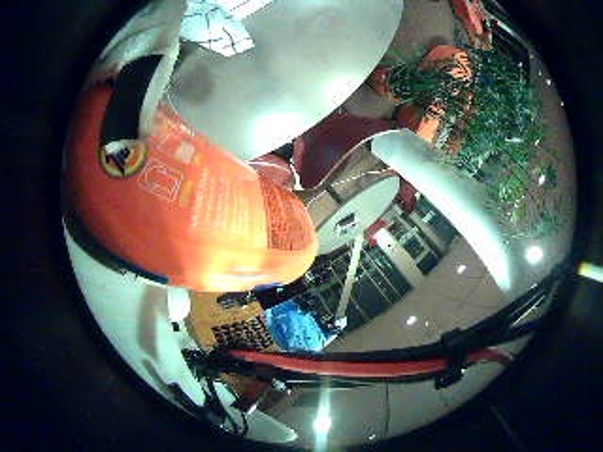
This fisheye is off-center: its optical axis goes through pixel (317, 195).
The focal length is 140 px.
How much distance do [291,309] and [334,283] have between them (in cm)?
280.3

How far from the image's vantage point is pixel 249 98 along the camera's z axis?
0.215 meters

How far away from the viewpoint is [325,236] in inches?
35.92

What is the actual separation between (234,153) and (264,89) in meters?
0.143

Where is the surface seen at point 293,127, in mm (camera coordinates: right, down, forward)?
(-64, -140, 304)

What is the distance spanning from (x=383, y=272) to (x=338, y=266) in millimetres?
1453

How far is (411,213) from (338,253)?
2.627 metres

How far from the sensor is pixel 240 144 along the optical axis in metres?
0.261

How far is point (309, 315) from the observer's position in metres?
1.249

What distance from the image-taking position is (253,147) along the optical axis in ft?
0.929

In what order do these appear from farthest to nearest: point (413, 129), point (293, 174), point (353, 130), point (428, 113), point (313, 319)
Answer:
1. point (413, 129)
2. point (313, 319)
3. point (428, 113)
4. point (293, 174)
5. point (353, 130)

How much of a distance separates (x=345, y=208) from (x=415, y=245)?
4.385m

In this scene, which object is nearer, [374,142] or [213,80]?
[213,80]

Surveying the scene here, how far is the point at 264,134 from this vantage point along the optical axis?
27.9cm

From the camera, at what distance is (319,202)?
233.8 centimetres

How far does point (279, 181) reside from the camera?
34.06 inches

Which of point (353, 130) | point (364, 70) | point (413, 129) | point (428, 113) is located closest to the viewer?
point (364, 70)

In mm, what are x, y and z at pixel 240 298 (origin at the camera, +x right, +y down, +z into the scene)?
(-579, 783, 759)

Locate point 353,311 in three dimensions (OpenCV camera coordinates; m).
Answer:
(1.028, 3.953, 3.585)

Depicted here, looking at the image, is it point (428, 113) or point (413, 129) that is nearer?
point (428, 113)

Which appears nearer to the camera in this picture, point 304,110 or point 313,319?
point 304,110

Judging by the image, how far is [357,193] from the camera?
0.798 m

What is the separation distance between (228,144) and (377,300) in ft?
16.715
